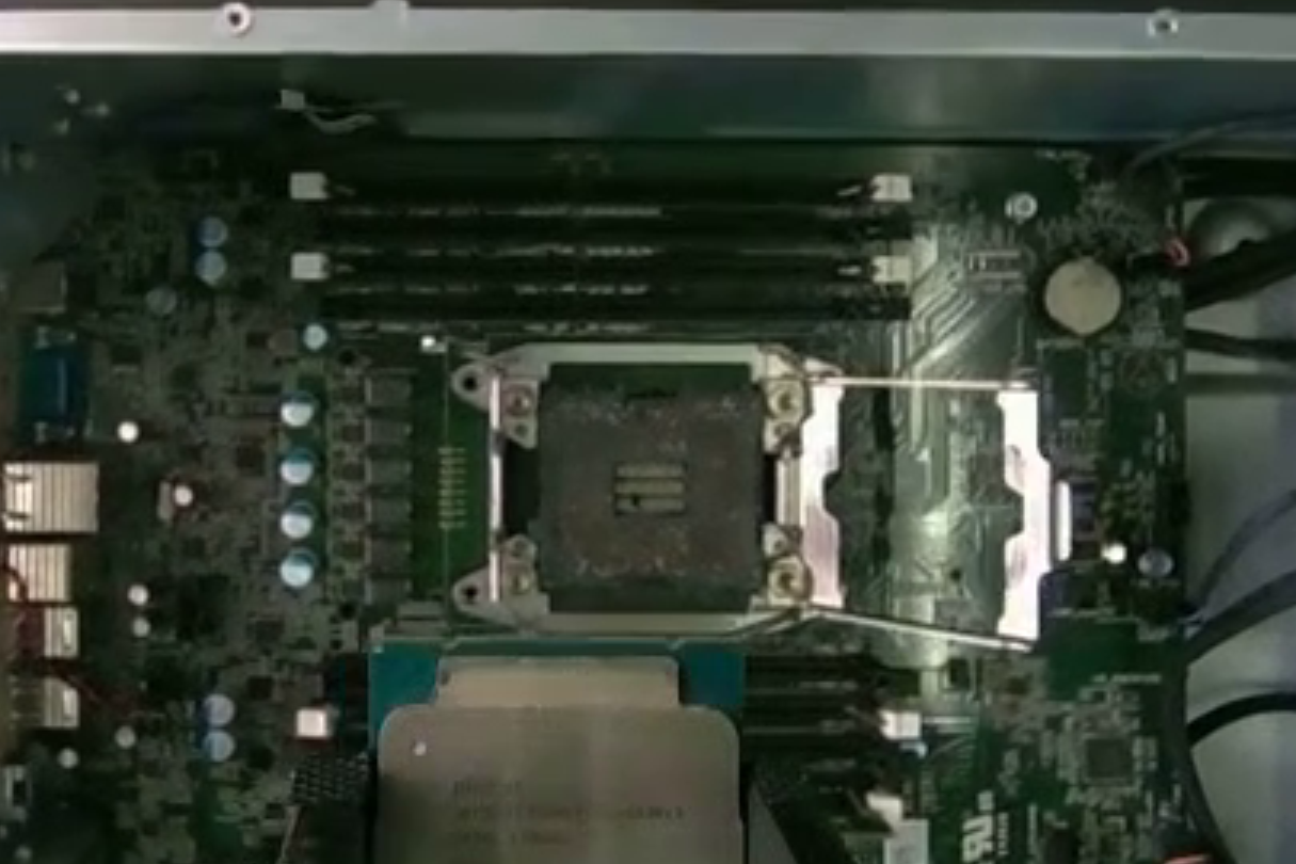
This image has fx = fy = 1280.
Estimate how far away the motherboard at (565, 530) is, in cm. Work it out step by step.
True size ≈ 30.2 cm
Edges: (4, 519), (1178, 544)
Apparent size = √((1178 − 4)² + (544 − 519)²) = 1174 px
Distance from the camera = focal length × true size ÷ apparent size = 1280 × 30.2 ÷ 1174 = 32.9 cm
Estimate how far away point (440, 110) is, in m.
0.315
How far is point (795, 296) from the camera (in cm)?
33.4
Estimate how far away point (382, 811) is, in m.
0.150
